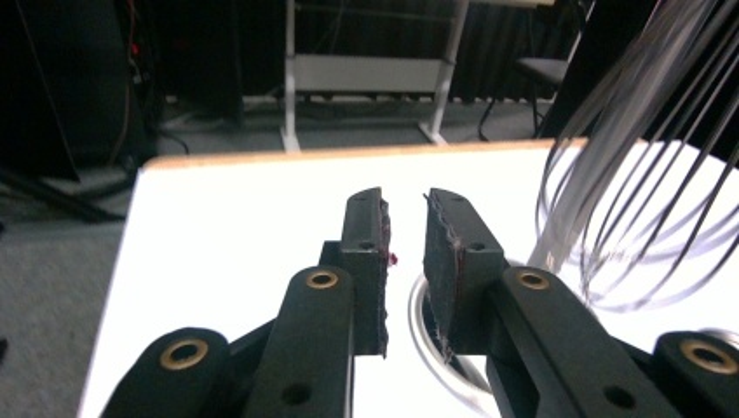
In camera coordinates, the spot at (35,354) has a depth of 0.838 m.
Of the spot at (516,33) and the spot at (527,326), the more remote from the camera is the spot at (516,33).
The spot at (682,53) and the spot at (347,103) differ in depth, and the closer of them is the spot at (682,53).
